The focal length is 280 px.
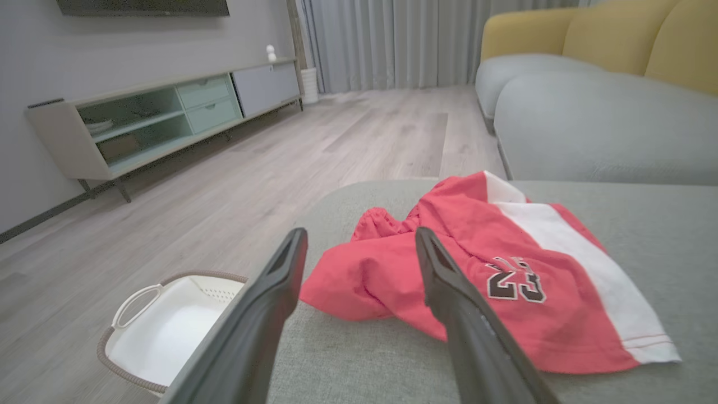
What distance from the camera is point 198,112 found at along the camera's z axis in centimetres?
170.1

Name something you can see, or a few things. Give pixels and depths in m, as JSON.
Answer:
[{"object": "garment", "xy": [504, 280], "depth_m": 0.181}, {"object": "basket", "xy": [162, 331], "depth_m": 0.582}]

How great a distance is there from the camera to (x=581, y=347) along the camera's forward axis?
166 millimetres

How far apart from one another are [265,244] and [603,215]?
2.986 ft

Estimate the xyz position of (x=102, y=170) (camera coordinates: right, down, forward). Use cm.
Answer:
(-121.5, -21.0, 125.6)

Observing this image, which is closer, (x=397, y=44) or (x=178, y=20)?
(x=178, y=20)

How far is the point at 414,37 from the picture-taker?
10.192ft

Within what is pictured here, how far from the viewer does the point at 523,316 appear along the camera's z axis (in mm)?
169

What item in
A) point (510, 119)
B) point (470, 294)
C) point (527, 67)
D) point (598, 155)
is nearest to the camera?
point (470, 294)

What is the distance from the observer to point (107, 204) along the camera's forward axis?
4.540 ft

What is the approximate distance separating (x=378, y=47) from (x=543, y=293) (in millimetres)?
3752

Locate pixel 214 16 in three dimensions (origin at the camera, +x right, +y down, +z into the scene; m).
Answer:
(-1.104, -1.520, 2.036)

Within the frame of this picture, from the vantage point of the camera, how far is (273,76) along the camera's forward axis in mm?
2327

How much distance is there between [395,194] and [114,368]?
55.9cm

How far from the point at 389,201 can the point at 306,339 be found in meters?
0.22

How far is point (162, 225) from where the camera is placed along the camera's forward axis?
1.15 metres

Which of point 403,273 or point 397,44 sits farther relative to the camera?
point 397,44

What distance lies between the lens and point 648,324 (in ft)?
0.56
